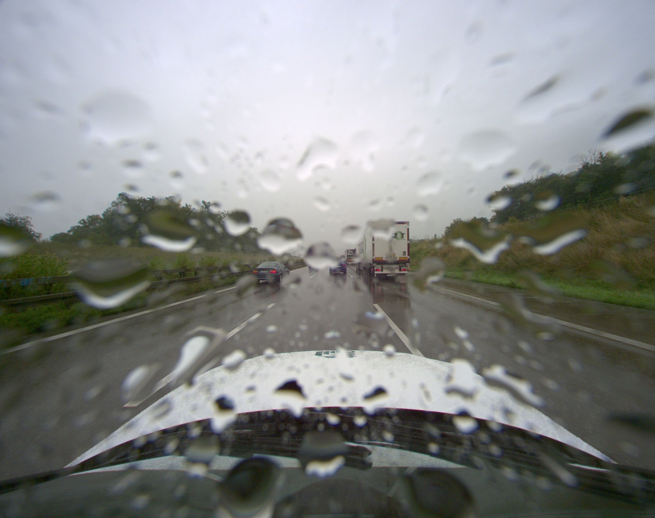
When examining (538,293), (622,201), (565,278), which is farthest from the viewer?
(622,201)

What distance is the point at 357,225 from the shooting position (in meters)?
17.0

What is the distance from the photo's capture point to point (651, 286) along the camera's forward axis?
9366 millimetres

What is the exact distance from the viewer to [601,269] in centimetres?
1154

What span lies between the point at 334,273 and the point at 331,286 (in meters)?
1.28

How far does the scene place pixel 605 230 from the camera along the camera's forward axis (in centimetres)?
1323

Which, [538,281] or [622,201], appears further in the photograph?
[622,201]

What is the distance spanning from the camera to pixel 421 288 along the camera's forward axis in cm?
1655

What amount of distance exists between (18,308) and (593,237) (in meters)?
22.0

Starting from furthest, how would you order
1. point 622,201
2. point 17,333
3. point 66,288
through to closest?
point 622,201 → point 66,288 → point 17,333

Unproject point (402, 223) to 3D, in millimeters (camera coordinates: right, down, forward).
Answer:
(4904, -2314, 17023)

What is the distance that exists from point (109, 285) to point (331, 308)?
7655 mm

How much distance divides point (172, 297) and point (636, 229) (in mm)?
21932

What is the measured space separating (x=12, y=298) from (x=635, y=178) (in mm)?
111959

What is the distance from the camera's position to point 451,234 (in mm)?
38269

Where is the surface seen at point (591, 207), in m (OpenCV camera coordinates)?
(18.04, -3.40, 17.00)

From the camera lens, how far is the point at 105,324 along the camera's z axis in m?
6.08

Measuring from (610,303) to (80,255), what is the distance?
51.6 m

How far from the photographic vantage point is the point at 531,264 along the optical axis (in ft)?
52.5

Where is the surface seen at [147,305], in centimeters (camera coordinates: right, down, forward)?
(-662, 169, 878)

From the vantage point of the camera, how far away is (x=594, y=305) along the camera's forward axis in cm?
738

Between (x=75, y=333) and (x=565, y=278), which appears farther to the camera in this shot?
(x=565, y=278)
